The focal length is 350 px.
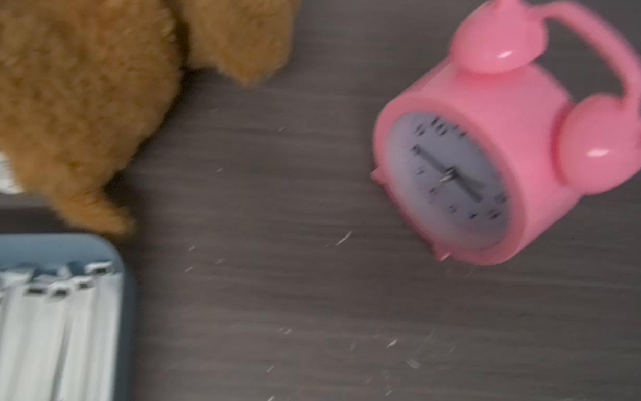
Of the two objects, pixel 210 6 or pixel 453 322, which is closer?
pixel 210 6

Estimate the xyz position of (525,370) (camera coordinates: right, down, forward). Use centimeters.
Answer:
(12.9, 10.2, 22.6)

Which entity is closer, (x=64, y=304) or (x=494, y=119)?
(x=494, y=119)

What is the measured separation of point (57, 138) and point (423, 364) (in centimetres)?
24.5

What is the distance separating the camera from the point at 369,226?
0.251 m

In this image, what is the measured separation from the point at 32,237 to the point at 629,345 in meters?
0.376

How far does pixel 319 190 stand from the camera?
0.258m

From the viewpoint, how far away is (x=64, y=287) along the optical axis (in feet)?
0.698

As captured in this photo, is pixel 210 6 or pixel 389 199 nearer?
pixel 210 6

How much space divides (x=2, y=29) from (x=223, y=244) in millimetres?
152

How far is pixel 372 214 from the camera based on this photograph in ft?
0.834

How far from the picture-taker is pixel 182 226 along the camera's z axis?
9.49 inches

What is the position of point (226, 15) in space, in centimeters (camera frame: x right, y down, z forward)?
(-5.0, -8.8, 18.9)

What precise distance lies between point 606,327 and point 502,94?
17.3cm

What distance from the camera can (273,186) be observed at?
256 mm

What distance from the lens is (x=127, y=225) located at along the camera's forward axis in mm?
206

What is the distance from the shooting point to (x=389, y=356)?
0.733 feet
